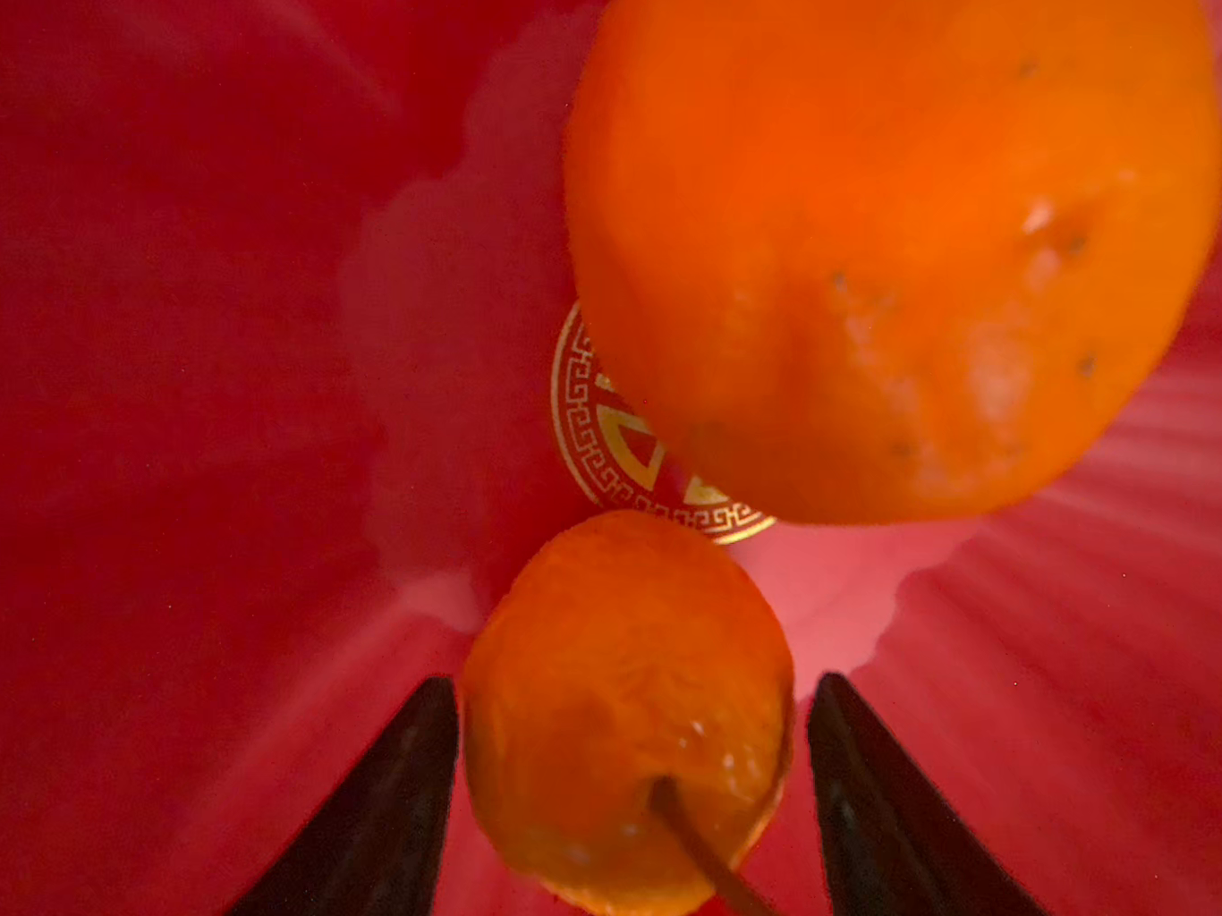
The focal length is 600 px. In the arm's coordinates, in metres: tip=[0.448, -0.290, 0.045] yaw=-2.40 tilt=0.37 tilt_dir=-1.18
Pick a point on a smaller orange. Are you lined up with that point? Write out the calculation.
Smaller orange: pixel (623, 742)
Spot straight below the gripper: (616, 725)
Offset right in the picture ≈ -0.001 m
Offset up in the picture ≈ 0.006 m (measured in the arm's xy plane; from this camera angle, the point appears below the landing spot)
Picture right, in the arm's axes = (cos(yaw), sin(yaw)) = (cos(-2.40), sin(-2.40)) = (-0.737, -0.675)
Picture up, in the arm's axes = (-sin(yaw), cos(yaw)) = (0.675, -0.737)
Move = offset right × picture right + offset up × picture up = -0.001 × (-0.737, -0.675) + 0.006 × (0.675, -0.737) = (0.005, -0.004) m
Target = tip + move = (0.448, -0.290) + (0.005, -0.004) = (0.453, -0.294) m
Distance to move = √(0.005² + (-0.004)²) = 0.006 m
Lined up (within 0.02 m)? 0.006 < 0.02, so yes
